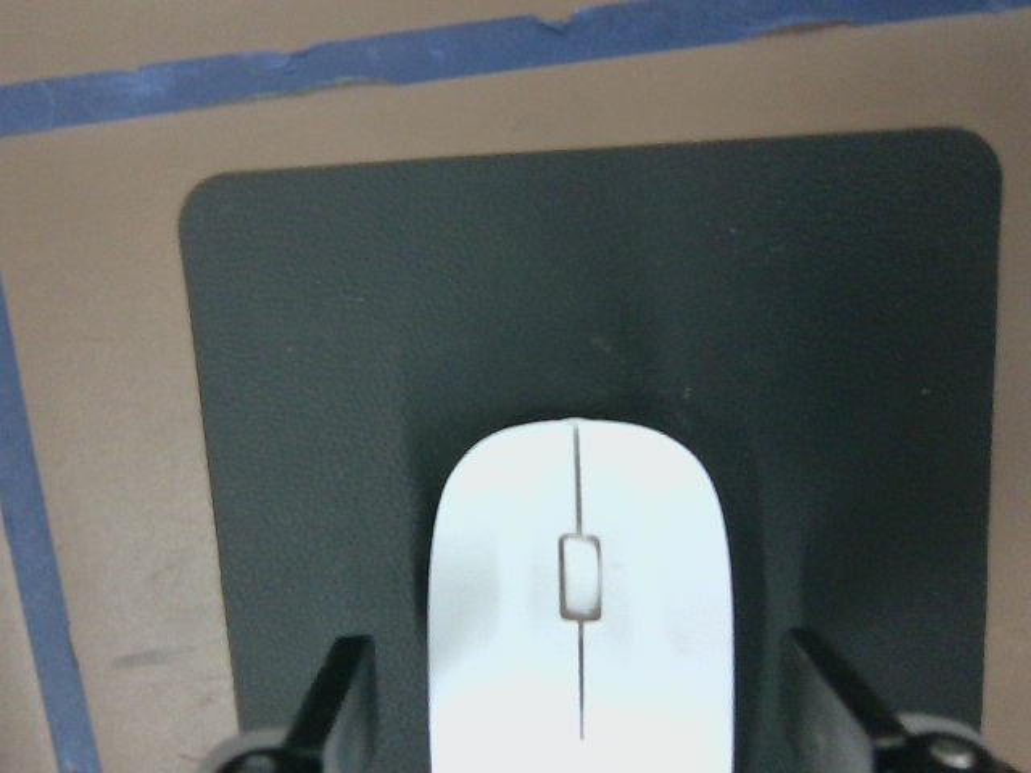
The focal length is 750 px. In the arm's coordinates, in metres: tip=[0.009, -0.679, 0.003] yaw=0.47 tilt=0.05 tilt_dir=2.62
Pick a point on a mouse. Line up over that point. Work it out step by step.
Mouse: at (582, 599)
Spot straight below the gripper: (573, 656)
Offset right in the picture ≈ 0.001 m
Offset up in the picture ≈ 0.020 m
Picture right, in the arm's axes = (cos(yaw), sin(yaw)) = (cos(0.47), sin(0.47)) = (0.892, 0.453)
Picture up, in the arm's axes = (-sin(yaw), cos(yaw)) = (-0.453, 0.892)
Move = offset right * picture right + offset up * picture up = 0.001 * (0.892, 0.453) + 0.020 * (-0.453, 0.892) = (-0.008, 0.018) m
New position = tip + move = (0.009, -0.679) + (-0.008, 0.018) = (0.001, -0.661) m
Length of the move = sqrt((-0.008)^2 + 0.018^2) = 0.01970 m
Already lined up (within 0.02 m)? 0.01970 < 0.02, so yes
